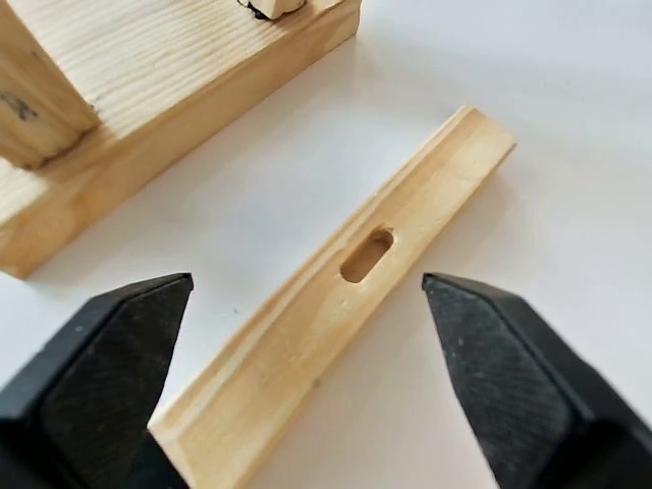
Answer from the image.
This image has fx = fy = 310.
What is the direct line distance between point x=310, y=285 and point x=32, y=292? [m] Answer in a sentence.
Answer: As the crow flies, point x=310, y=285 to point x=32, y=292 is 0.116m.
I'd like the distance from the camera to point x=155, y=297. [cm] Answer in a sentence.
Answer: The estimated depth of point x=155, y=297 from the camera is 8.0cm.
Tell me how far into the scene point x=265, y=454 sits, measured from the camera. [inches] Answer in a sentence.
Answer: The distance between the lens and point x=265, y=454 is 4.0in.
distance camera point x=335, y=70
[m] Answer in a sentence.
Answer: The depth of point x=335, y=70 is 0.197m.
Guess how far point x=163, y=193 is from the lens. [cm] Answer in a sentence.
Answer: The z-distance from the camera to point x=163, y=193 is 15.0cm.
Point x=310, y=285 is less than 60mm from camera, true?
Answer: No.
